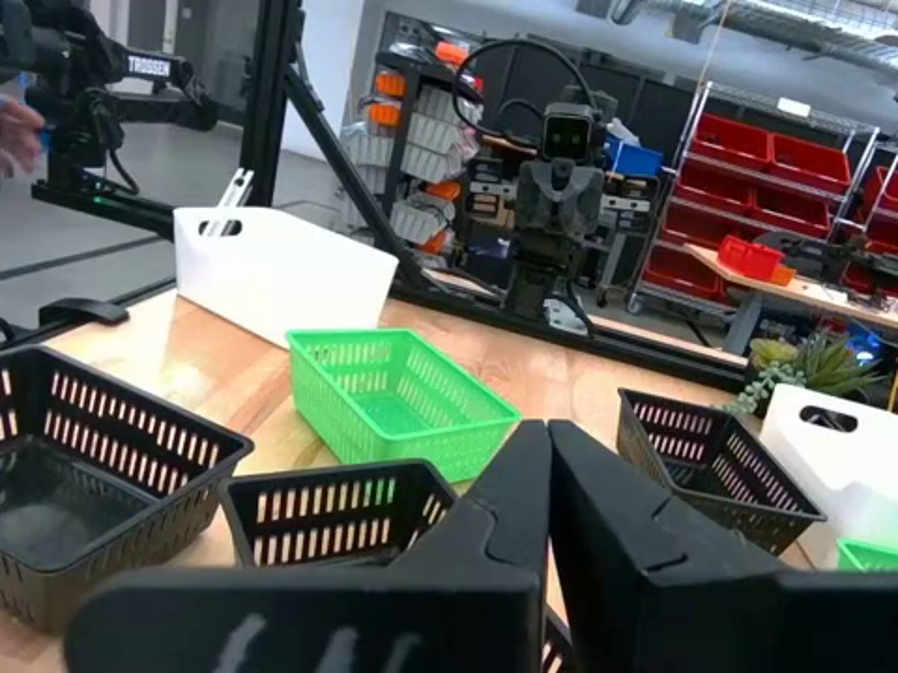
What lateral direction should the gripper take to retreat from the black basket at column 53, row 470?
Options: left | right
right
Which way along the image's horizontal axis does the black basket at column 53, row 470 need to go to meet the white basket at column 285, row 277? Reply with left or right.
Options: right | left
right
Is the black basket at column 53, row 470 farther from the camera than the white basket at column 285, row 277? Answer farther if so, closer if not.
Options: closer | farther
closer
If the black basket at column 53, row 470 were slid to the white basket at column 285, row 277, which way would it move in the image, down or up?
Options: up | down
up
